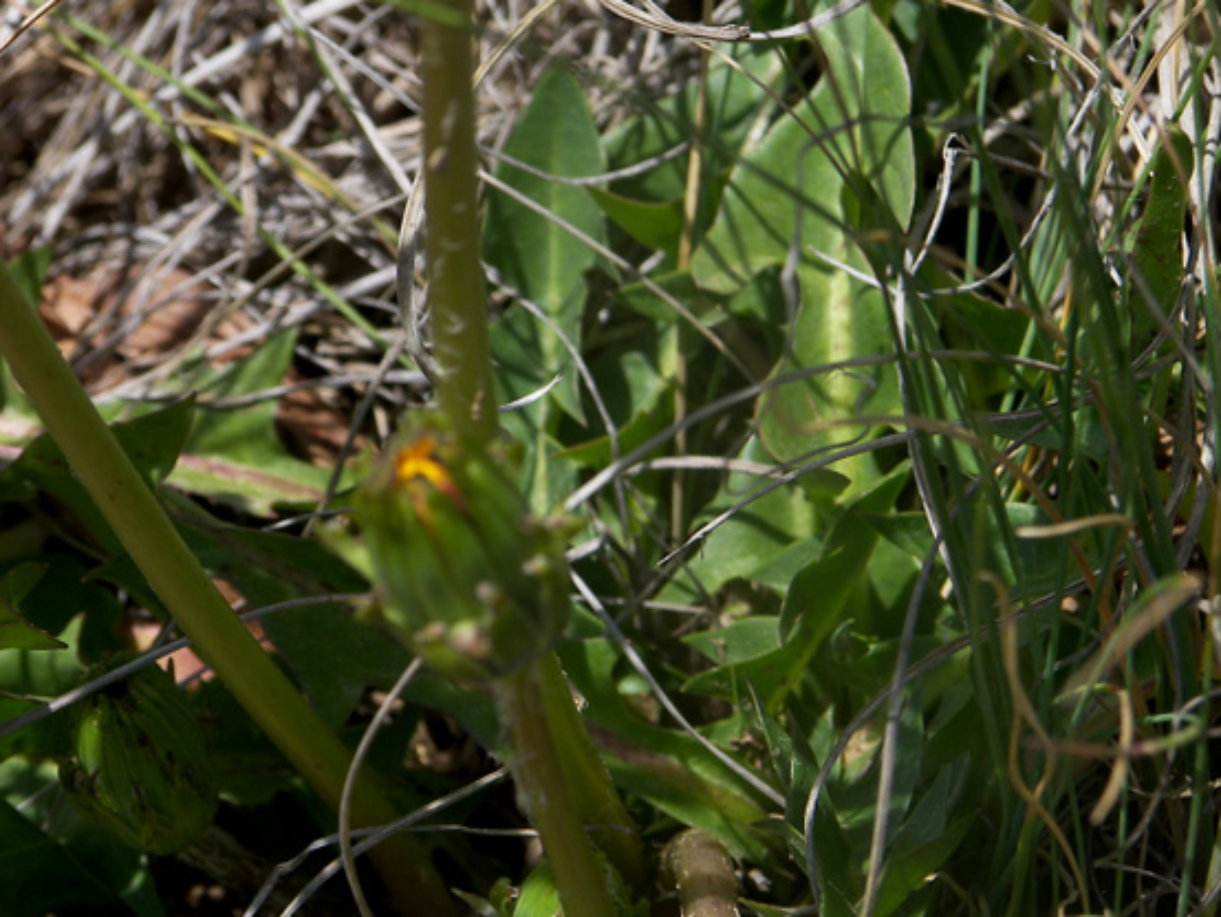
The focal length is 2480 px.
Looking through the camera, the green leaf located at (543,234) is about 25 cm away.
